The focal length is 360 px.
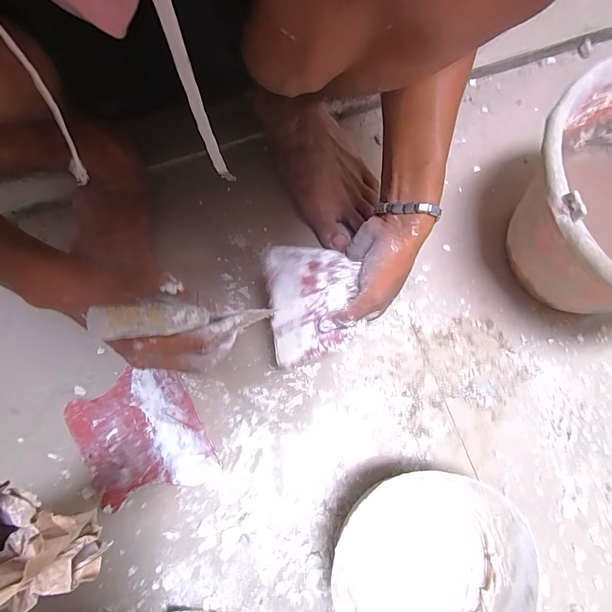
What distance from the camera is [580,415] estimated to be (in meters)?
0.414

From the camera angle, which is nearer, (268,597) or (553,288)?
(268,597)

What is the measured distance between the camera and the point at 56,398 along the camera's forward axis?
419 mm

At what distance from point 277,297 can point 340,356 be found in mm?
124

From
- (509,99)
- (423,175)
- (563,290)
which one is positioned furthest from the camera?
(509,99)

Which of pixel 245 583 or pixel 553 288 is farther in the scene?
pixel 553 288

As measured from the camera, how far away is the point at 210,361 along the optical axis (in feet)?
1.013

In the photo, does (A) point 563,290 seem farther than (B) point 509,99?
No

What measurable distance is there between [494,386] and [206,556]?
1.251 ft

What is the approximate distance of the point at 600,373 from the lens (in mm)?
429

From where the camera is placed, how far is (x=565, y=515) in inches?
15.04

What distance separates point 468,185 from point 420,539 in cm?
44.5

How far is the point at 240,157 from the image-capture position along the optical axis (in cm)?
50.2

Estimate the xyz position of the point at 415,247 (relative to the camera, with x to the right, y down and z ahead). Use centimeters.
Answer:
(10.4, -5.3, 34.8)

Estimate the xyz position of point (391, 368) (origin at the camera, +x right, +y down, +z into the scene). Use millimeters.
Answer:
(104, 77, 429)

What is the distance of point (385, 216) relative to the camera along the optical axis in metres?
0.361

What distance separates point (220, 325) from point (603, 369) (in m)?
0.457

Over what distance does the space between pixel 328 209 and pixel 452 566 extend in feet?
1.416

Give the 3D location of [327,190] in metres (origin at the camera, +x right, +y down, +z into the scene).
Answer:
(0.027, -0.138, 0.459)

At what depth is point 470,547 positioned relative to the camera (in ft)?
1.208

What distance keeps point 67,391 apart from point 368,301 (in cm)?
36.6

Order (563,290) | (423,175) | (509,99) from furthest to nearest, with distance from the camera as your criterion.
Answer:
(509,99) → (563,290) → (423,175)

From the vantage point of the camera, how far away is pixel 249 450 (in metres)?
0.399
